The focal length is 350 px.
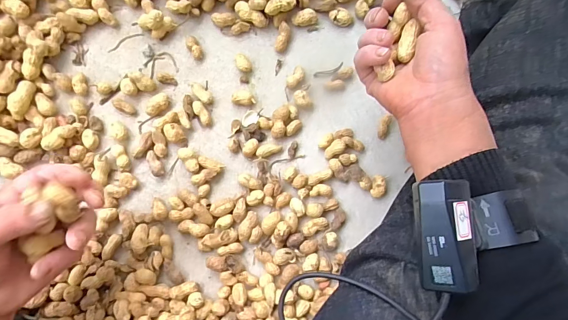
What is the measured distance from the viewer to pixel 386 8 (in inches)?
11.91

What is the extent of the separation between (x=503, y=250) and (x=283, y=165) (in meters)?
0.220

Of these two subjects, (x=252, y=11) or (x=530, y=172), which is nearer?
(x=530, y=172)

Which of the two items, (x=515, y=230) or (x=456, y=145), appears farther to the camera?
(x=456, y=145)

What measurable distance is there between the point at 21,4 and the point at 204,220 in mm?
287

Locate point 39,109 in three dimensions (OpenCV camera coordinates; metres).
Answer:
(-0.252, -0.051, 0.364)

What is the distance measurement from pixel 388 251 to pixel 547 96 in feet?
0.686

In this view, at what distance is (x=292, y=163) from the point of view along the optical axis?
39.1 cm

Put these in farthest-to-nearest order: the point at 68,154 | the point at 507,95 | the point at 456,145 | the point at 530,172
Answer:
the point at 68,154 → the point at 507,95 → the point at 530,172 → the point at 456,145

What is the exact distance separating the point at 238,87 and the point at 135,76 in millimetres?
107

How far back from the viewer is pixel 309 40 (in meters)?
0.409

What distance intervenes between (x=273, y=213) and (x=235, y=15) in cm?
22.2

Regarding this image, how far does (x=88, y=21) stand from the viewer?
38.0 centimetres

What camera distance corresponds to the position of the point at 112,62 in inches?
15.34

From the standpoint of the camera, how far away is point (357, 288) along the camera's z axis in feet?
1.020

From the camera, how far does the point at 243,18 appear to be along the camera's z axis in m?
0.393

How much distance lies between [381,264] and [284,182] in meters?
0.132

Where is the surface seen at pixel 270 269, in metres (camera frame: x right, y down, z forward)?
(-0.014, 0.114, 0.369)

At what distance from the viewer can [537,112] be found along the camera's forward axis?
1.057 ft

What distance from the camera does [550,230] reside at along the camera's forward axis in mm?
273

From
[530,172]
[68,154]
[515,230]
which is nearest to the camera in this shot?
[515,230]

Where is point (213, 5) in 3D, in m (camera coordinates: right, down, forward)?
(-0.079, -0.174, 0.398)
